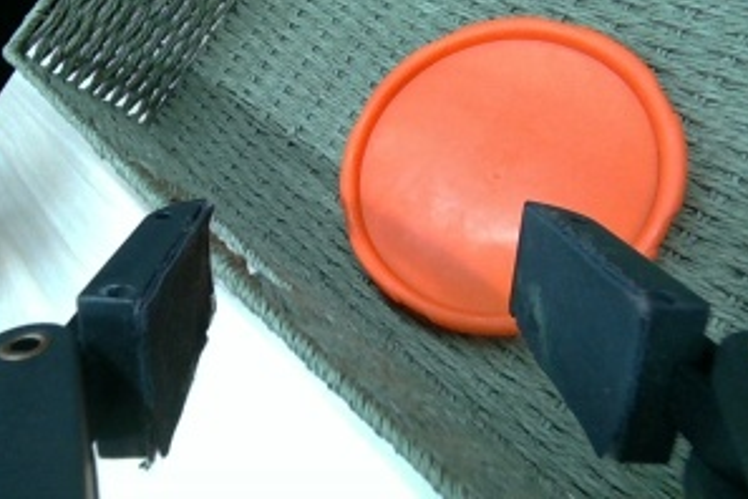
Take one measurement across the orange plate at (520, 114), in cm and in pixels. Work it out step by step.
True span ≈ 14.6 cm
Opposite edges: (356, 254), (655, 86)
Apparent span = √((655 − 356)² + (254 − 86)²) = 343 px
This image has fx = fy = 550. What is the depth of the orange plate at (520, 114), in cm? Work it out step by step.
Distance = focal length × true span ÷ apparent span = 550 × 14.6 ÷ 343 = 23.4 cm
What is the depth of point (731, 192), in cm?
21.8
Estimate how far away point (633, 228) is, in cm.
21.9
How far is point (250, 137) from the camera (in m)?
0.35
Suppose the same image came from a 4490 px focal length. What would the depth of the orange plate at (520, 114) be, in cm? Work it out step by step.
Distance = focal length × true span ÷ apparent span = 4490 × 14.6 ÷ 343 = 191.1 cm
